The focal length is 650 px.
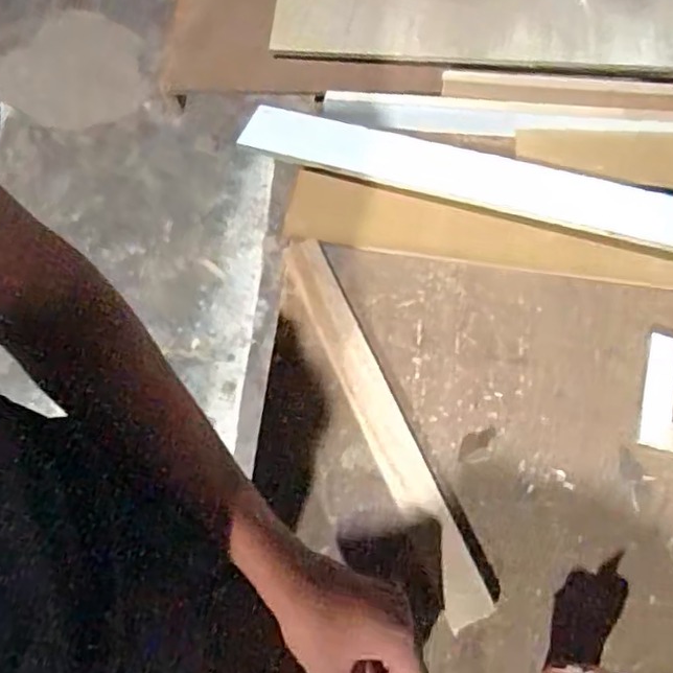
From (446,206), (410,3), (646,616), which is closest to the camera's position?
(646,616)

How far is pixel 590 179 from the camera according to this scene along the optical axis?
27.58 inches

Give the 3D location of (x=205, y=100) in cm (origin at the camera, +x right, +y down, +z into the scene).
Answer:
(-34.0, -61.4, 166.5)

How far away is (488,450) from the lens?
63.6cm

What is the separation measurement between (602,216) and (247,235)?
1.092 meters

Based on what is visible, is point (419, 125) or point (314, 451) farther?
point (419, 125)

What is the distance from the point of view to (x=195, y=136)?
1.672 m

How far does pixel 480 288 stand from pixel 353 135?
239mm

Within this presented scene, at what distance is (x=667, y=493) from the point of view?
1.991 ft

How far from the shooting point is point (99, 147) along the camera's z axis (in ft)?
5.473

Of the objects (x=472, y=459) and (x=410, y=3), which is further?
(x=410, y=3)

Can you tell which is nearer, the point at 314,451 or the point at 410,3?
the point at 314,451

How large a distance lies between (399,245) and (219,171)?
3.339 feet

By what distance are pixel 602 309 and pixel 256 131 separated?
1.459 ft

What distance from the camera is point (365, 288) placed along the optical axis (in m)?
0.713

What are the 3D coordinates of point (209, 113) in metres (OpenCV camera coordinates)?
(-0.330, -0.583, 1.671)

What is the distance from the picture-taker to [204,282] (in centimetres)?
161.2

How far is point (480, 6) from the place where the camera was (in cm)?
78.3

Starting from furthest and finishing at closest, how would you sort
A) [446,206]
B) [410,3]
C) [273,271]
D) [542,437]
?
[273,271] → [410,3] → [446,206] → [542,437]

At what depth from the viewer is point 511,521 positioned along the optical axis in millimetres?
611

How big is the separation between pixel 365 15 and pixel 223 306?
913mm

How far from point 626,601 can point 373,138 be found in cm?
54.4

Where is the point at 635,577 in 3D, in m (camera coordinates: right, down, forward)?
(0.266, 0.212, 0.583)
